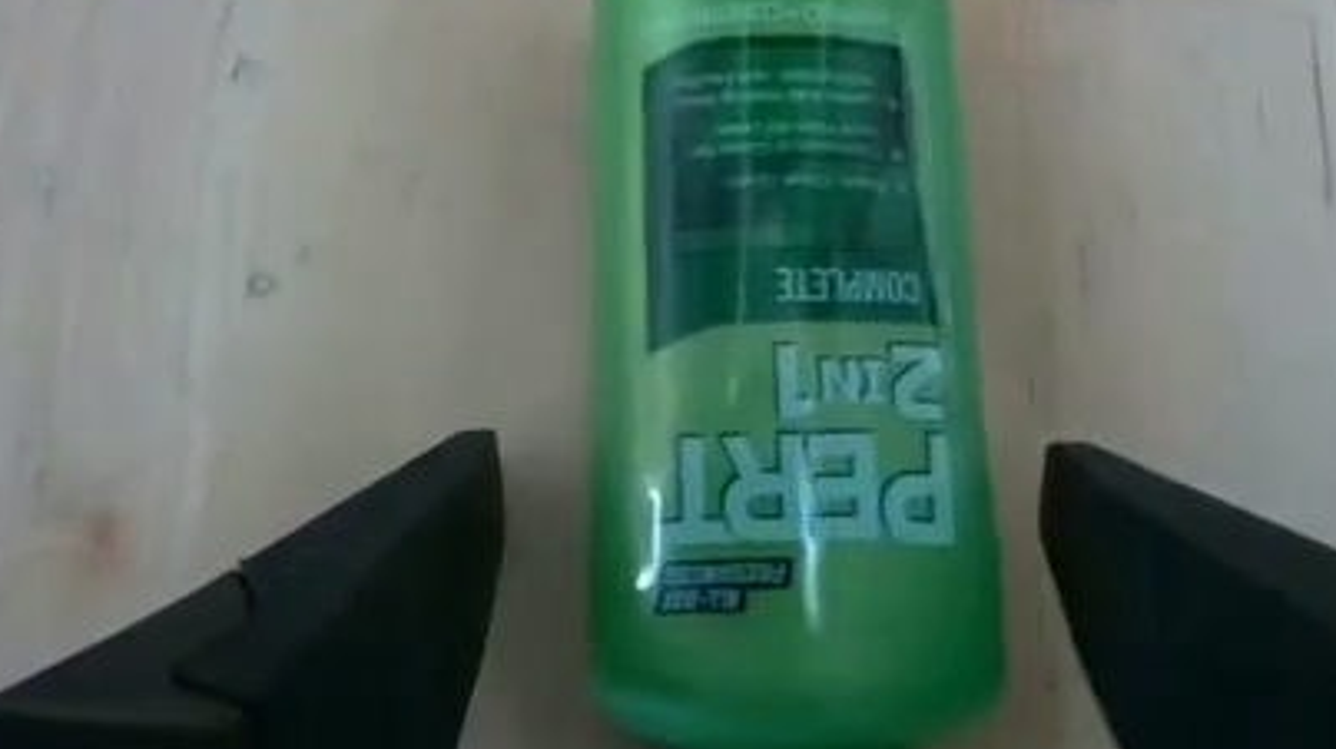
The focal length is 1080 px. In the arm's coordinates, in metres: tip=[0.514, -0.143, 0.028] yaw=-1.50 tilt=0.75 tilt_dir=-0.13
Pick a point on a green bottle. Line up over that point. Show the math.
Green bottle: at (797, 356)
Spot straight below the gripper: (775, 482)
Error right in the picture ~ -0.004 m
Error up in the picture ~ 0.005 m
Picture right, in the arm's axes = (cos(yaw), sin(yaw)) = (cos(-1.50), sin(-1.50)) = (0.071, -0.997)
Picture up, in the arm's axes = (-sin(yaw), cos(yaw)) = (0.997, 0.071)
Move = error right * picture right + error up * picture up = -0.004 * (0.071, -0.997) + 0.005 * (0.997, 0.071) = (0.005, 0.004) m
Target = tip + move = (0.514, -0.143) + (0.005, 0.004) = (0.519, -0.139) m
Distance to move = sqrt(0.005**2 + 0.004**2) = 0.006 m
Lined up already (within 0.02 m)? 0.006 < 0.02, so yes
